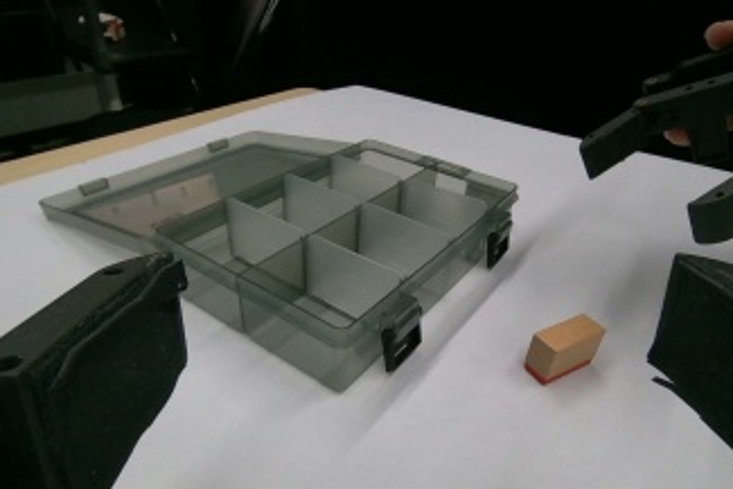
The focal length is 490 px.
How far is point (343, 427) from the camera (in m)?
0.21
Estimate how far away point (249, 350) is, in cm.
24.6
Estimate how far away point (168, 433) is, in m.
0.20
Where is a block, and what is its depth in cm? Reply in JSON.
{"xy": [564, 343], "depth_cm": 23.2}
